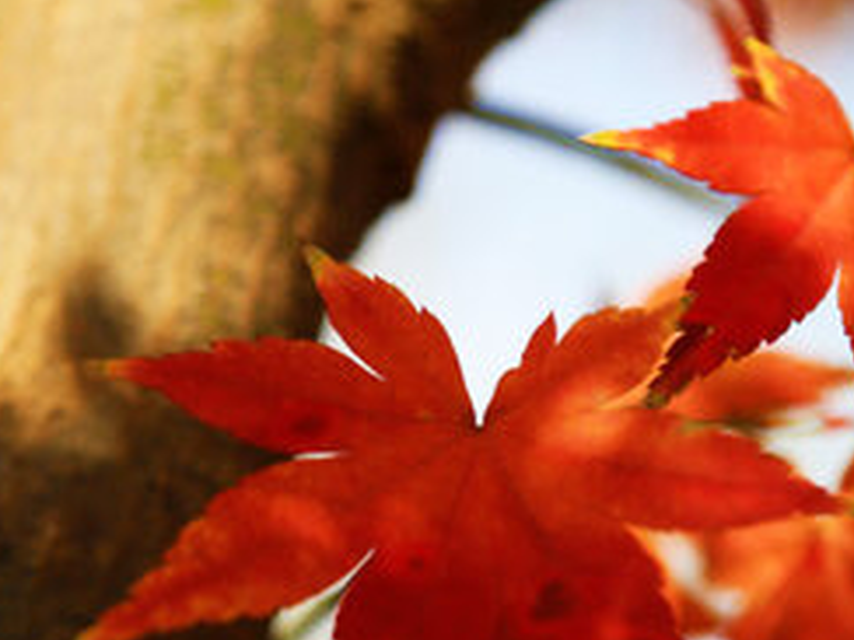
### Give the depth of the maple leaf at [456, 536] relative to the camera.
Roughly 18.7 centimetres.

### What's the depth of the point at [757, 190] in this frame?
Roughly 19.6 centimetres.

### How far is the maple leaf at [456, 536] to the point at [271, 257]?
Roughly 5.3 centimetres.

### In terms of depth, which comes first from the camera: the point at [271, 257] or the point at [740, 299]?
The point at [740, 299].

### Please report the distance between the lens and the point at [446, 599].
Roughly 18.4 centimetres.

